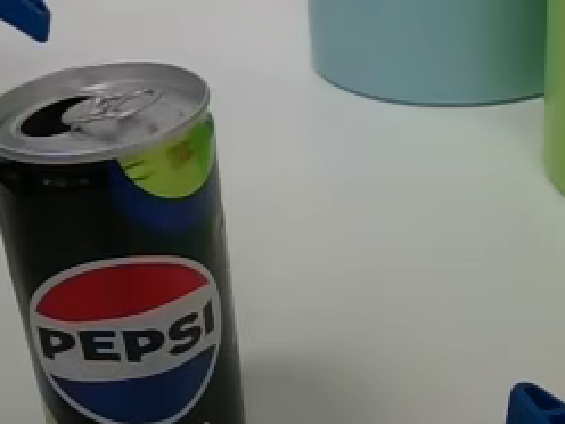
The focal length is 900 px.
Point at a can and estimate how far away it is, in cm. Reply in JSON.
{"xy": [110, 213], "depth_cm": 18.2}
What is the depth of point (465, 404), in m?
0.245
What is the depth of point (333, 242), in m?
0.327
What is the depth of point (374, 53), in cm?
42.7
